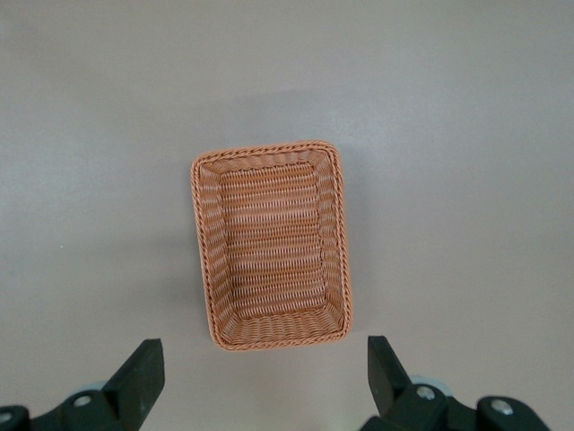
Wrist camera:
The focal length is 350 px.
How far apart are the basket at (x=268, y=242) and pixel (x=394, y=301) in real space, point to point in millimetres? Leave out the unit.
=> 257
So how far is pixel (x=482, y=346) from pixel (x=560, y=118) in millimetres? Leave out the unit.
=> 433
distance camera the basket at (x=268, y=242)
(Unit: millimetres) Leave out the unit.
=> 631
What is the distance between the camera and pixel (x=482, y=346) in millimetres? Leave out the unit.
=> 650
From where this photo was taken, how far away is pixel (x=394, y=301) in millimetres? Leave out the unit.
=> 642
